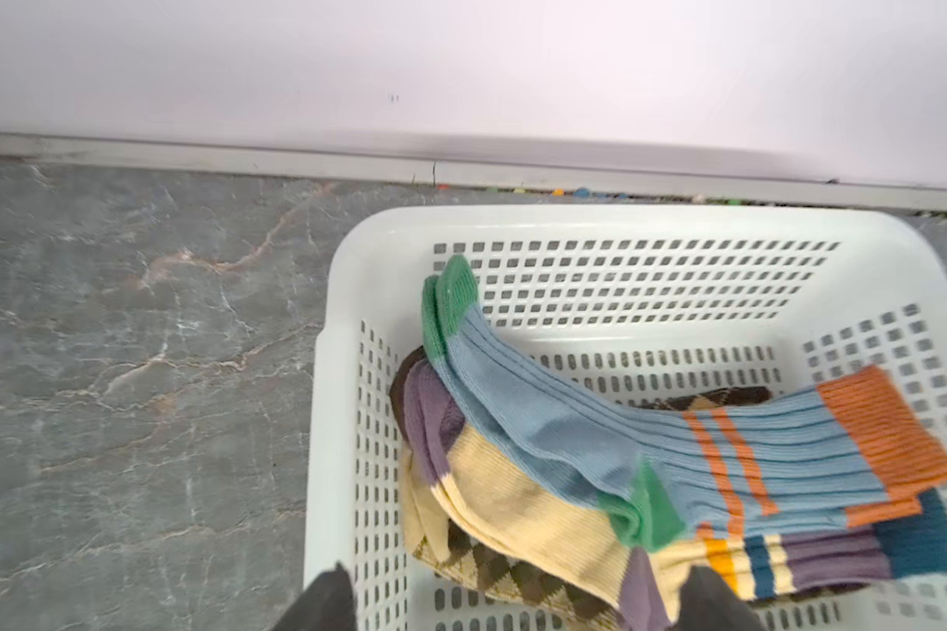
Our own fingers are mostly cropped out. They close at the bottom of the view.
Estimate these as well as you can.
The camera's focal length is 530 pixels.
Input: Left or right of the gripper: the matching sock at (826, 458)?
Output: Right
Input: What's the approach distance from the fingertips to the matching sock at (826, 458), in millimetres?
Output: About 175 mm
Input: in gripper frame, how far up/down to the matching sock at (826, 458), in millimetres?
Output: Down by 127 mm
